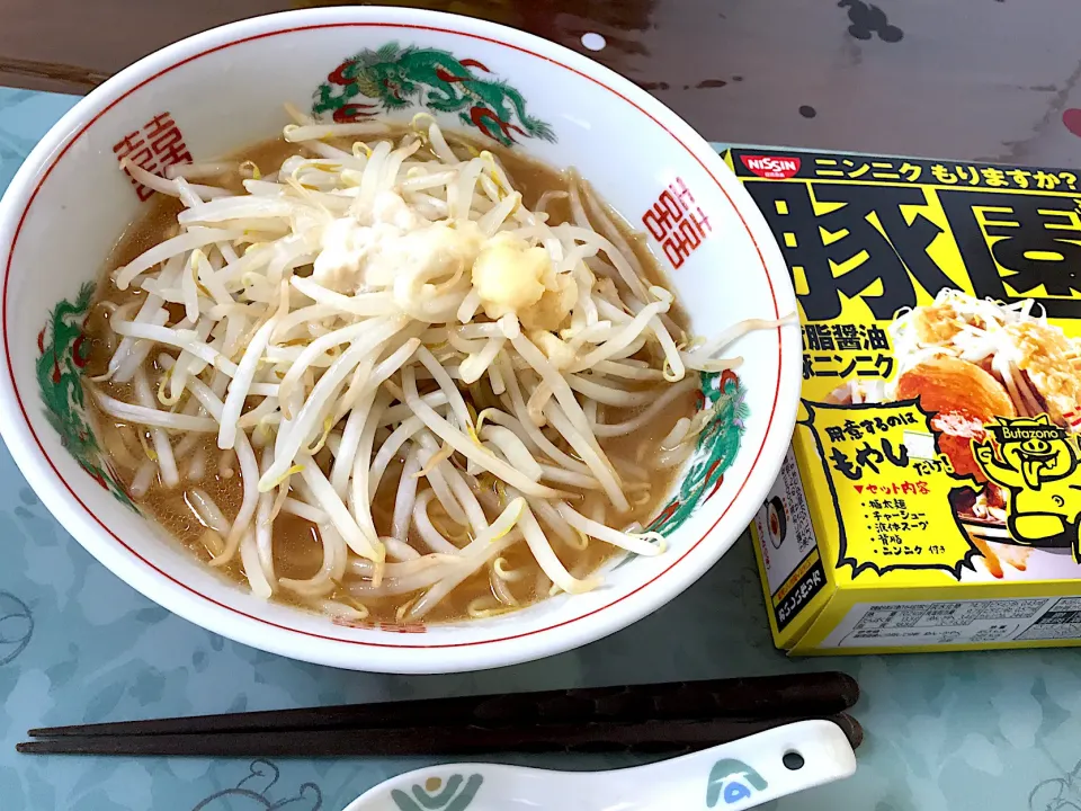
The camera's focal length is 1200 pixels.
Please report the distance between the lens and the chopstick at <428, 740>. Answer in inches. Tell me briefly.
The z-distance from the camera to the chopstick at <428, 740> is 12 inches.
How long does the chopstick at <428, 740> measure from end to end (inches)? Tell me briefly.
A ruler laid along the chopstick at <428, 740> would read about 9 inches.
